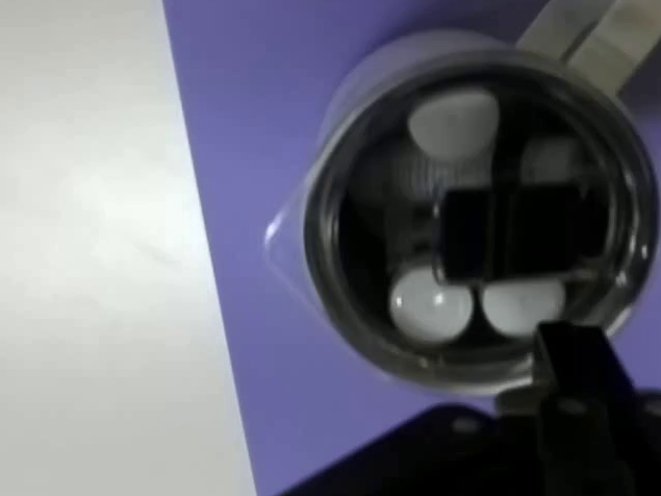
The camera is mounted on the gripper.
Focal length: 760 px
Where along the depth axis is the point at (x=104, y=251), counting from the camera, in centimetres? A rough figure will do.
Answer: 29 cm
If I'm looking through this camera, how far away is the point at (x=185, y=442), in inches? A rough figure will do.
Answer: 13 in
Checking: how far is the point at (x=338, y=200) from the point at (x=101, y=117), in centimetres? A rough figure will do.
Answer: 13 cm
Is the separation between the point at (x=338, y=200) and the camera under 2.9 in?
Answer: no
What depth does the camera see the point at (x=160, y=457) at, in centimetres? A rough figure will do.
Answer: 32 cm
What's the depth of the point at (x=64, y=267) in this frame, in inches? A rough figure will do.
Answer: 12 in
